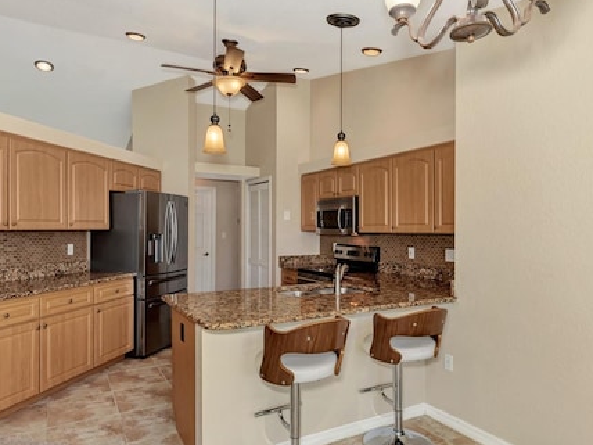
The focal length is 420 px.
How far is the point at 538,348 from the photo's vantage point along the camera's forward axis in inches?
99.5

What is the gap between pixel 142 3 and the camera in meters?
3.05

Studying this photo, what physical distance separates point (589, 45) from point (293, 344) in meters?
2.20

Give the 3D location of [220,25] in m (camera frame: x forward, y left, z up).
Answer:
(3.45, 0.62, 1.59)

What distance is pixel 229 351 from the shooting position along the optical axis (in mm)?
2376

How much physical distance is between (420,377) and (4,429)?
2986 mm

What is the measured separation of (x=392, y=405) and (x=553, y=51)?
2399mm

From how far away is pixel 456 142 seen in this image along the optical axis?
3.04 m

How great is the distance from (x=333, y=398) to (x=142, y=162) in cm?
349

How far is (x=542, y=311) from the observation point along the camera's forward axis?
8.23 ft

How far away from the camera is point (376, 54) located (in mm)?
4182

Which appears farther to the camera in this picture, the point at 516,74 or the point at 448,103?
the point at 448,103

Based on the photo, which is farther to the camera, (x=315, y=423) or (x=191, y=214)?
(x=191, y=214)

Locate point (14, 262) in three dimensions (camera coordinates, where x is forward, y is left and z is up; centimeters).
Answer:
(369, 255, -36)

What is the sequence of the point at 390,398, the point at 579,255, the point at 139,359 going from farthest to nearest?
the point at 139,359, the point at 390,398, the point at 579,255

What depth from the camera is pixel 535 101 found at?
2563 mm

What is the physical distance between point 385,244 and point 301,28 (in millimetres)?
2357

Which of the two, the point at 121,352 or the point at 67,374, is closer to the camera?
the point at 67,374

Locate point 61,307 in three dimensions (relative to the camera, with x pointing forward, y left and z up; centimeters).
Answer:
(343, 196, -71)

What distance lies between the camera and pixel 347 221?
4632 mm

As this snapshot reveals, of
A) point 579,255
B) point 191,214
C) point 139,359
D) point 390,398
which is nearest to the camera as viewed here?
point 579,255

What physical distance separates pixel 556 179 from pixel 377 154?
2.00 metres

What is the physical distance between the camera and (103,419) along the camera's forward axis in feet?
9.91
